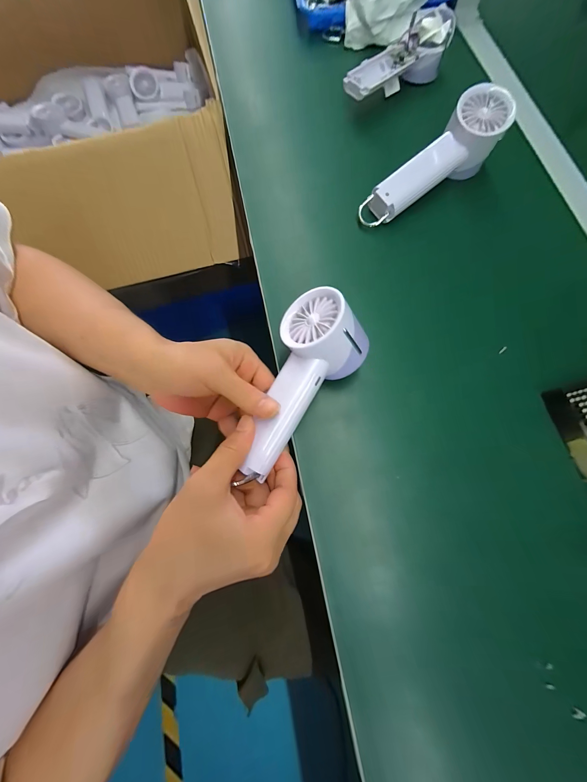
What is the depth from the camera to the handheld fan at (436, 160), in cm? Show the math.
Opposite edges: (505, 88), (373, 227)
Real size across the line of sight ≈ 23.5 cm
Size in the image = sqrt((505 - 373)^2 + (227 - 88)^2) = 192 px
Focal length ≈ 280 px
Depth = focal length * real size / size in the image = 280 * 23.5 / 192 = 34.3 cm
